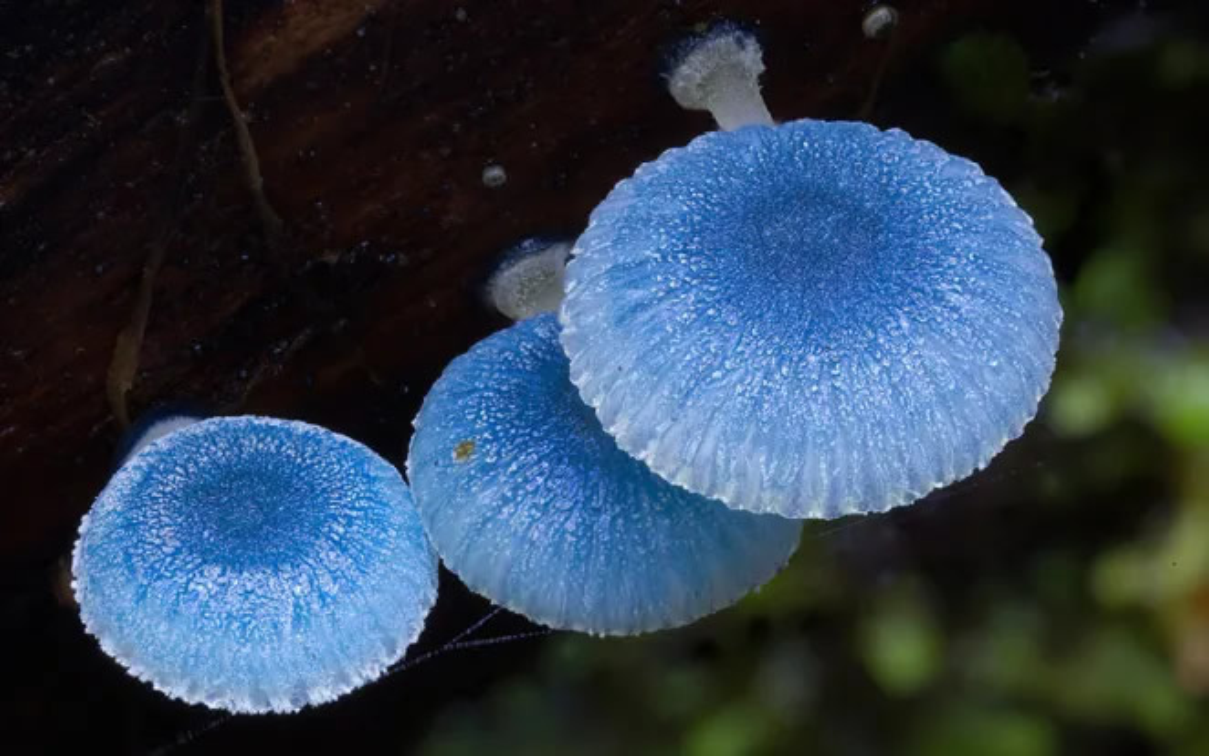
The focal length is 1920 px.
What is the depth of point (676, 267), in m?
0.046
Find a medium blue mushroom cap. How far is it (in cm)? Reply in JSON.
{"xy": [809, 318], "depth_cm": 4.5}
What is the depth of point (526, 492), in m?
0.049
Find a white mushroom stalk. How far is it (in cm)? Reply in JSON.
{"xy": [722, 77], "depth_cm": 5.6}
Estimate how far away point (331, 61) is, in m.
0.053
